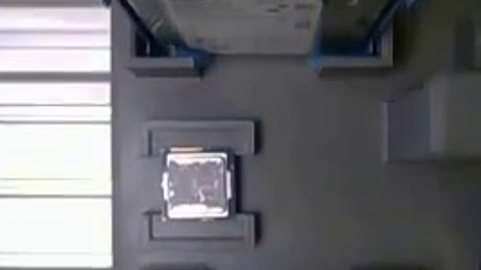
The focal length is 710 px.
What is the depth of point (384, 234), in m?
0.368
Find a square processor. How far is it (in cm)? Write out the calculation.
Location: (199, 177)
Opposite edges: (163, 185), (231, 185)
Size in pixels = 231 − 163 = 68 px
Real size ≈ 3.4 cm
Distance from the camera = focal length × real size ÷ size in pixels = 710 × 3.4 ÷ 68 = 35.5 cm
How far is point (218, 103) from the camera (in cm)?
36.6
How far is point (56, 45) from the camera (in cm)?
37.4
